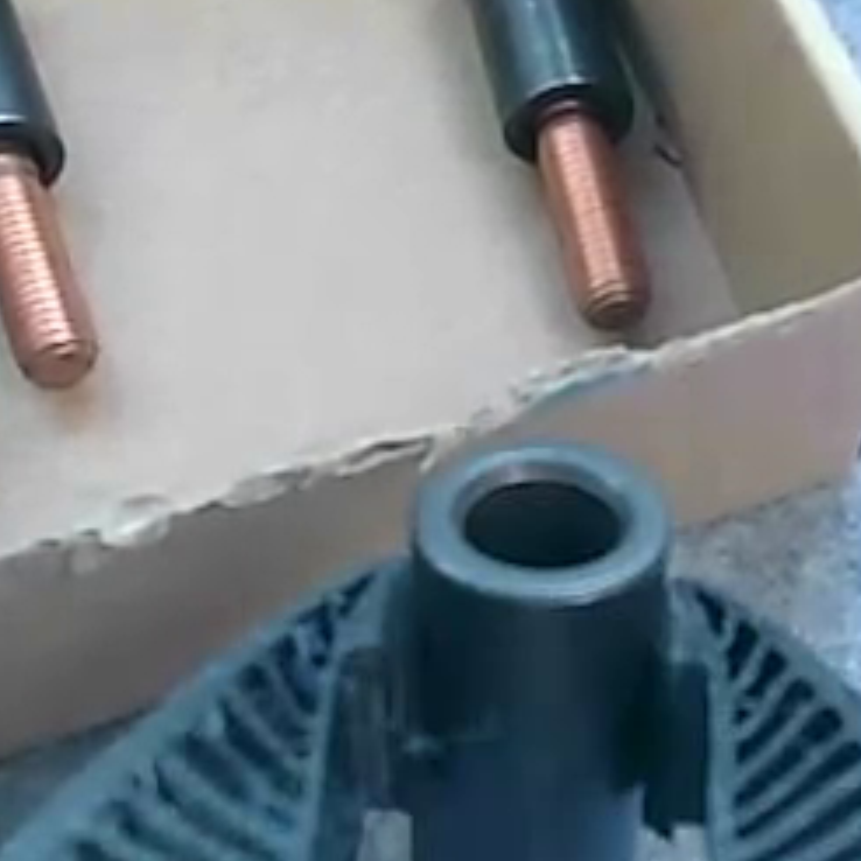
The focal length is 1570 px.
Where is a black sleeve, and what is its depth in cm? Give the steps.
Location: (526, 698)
Endpoints: (390, 691), (666, 691)
Size in the image = 666 - 390 = 276 px
Physical size ≈ 2.1 cm
Distance from the camera = focal length * physical size / size in the image = 1570 * 2.1 / 276 = 11.9 cm
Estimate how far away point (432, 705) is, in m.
0.118
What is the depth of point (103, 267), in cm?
20.8
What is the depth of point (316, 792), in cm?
9.8
